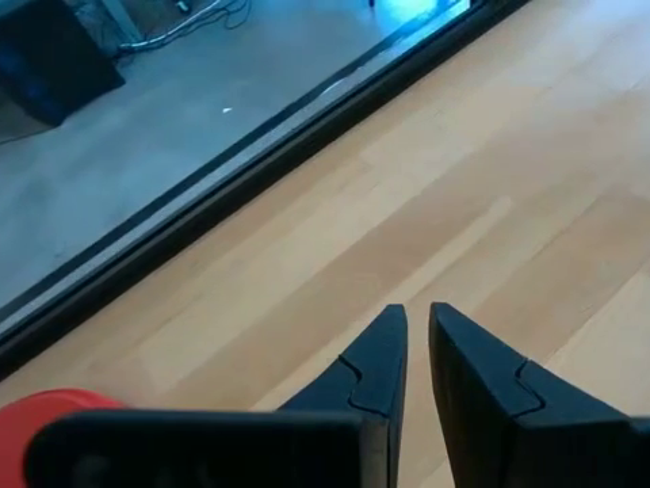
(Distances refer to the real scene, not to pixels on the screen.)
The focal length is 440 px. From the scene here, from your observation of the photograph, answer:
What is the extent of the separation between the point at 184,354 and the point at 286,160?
0.171 metres

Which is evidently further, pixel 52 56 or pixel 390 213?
pixel 52 56

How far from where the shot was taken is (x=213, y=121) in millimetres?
2160

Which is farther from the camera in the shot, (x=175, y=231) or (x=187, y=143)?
(x=187, y=143)

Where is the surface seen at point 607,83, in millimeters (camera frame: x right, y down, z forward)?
(224, -127, 329)

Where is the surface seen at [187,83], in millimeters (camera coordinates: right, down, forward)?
(-739, -869, 2453)

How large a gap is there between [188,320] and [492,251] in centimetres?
21.2

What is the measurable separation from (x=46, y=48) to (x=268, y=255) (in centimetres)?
276.1

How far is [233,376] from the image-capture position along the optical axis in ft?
0.917

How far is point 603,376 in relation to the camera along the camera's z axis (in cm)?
21.3

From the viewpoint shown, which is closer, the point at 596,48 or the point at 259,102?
the point at 596,48

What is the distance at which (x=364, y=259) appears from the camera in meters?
0.300

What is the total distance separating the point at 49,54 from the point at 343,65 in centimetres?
160.0

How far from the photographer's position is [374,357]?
0.244ft

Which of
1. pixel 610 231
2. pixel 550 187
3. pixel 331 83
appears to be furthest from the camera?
pixel 331 83

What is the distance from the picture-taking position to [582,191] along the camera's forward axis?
279mm

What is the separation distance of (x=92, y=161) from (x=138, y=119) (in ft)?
1.049

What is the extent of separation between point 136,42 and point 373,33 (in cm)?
161.8

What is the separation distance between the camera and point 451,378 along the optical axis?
0.077 metres

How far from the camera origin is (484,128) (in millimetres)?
340

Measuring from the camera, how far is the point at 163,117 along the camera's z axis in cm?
230.8

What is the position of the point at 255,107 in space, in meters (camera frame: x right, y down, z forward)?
(-0.326, -0.645, 2.122)

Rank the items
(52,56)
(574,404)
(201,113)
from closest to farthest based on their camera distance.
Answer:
(574,404) → (201,113) → (52,56)
